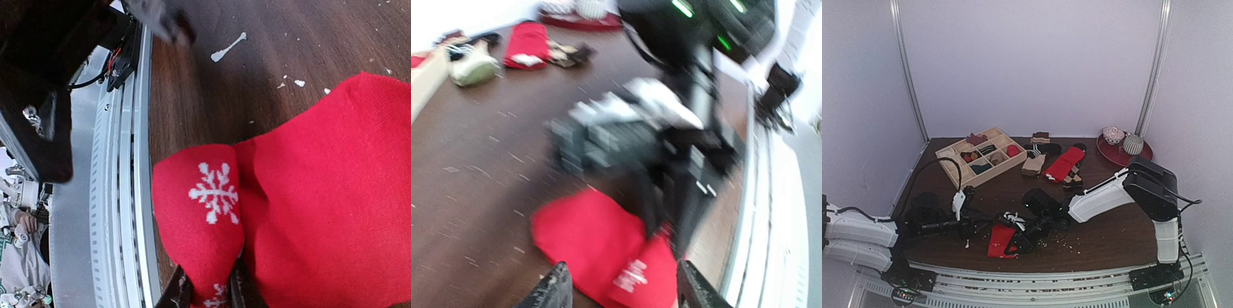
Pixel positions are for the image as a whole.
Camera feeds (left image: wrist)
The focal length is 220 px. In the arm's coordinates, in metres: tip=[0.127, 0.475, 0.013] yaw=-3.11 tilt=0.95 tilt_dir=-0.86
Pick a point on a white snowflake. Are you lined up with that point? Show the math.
White snowflake: pixel (214, 193)
Where the gripper would land if lowered straight down: (225, 265)
Gap right in the picture ~ 0.016 m, ignoring height (the point only appears left of the landing spot because of the viewpoint)
Gap up in the picture ~ 0.036 m
Picture right, in the arm's axes = (cos(yaw), sin(yaw)) = (cos(-3.11), sin(-3.11)) = (-1.000, -0.032)
Picture up, in the arm's axes = (-sin(yaw), cos(yaw)) = (0.032, -1.000)
Move = gap right * picture right + gap up * picture up = 0.016 * (-1.000, -0.032) + 0.036 * (0.032, -1.000) = (-0.015, -0.037) m
Target = tip + move = (0.127, 0.475) + (-0.015, -0.037) = (0.112, 0.438) m
Distance to move = sqrt((-0.015)**2 + (-0.037)**2) = 0.040 m
Lined up (within 0.02 m)? 0.040 >= 0.02, so no
